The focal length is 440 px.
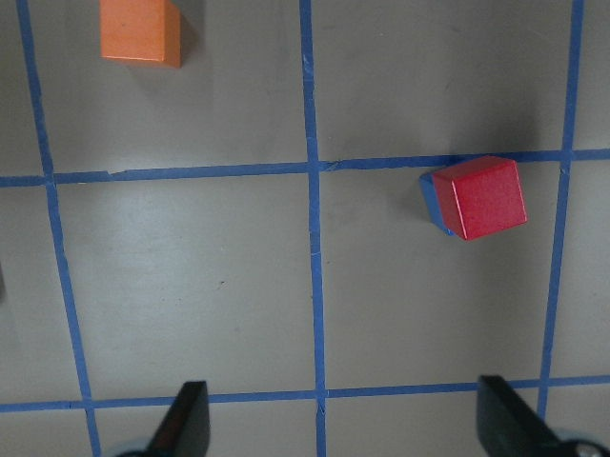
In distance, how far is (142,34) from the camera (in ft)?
1.116

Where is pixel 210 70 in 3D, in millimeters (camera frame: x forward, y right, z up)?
(394, -85, 142)

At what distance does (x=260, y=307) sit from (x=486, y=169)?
0.248 metres

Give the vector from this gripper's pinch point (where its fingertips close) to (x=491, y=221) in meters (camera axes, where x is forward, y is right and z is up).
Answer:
(0.177, 0.129, 0.064)

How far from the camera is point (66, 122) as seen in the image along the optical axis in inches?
15.84

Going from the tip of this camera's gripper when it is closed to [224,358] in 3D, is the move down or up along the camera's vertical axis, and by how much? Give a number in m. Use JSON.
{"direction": "down", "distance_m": 0.076}

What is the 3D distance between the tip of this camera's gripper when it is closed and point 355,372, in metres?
0.322

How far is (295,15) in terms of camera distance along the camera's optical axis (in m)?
0.384

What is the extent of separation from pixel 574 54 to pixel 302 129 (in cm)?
25.3

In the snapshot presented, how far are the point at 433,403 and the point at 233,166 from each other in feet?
1.073

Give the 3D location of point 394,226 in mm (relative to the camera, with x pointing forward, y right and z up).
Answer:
(430, 85, 4)

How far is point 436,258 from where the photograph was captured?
438 millimetres

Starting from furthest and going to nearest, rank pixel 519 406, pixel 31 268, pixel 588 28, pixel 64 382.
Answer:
pixel 64 382
pixel 31 268
pixel 588 28
pixel 519 406

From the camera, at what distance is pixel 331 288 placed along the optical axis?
443 millimetres

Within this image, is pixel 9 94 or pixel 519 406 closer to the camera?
pixel 519 406

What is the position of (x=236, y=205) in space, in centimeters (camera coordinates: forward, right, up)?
(42.2, -6.6, 2.4)

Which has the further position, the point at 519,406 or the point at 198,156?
the point at 198,156

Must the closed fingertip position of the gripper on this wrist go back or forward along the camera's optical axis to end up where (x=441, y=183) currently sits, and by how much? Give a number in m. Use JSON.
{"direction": "forward", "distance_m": 0.192}

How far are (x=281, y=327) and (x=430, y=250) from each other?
16.8 cm

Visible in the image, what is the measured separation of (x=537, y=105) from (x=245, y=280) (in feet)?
1.051

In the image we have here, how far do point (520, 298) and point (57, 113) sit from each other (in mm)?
480

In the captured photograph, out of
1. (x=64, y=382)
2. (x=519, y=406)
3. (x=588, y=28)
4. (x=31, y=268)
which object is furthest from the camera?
(x=64, y=382)

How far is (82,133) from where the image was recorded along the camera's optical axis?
0.405 m

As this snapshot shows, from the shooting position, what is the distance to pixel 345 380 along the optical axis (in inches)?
18.42

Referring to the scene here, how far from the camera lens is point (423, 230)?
0.432 metres

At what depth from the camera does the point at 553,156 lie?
417 millimetres
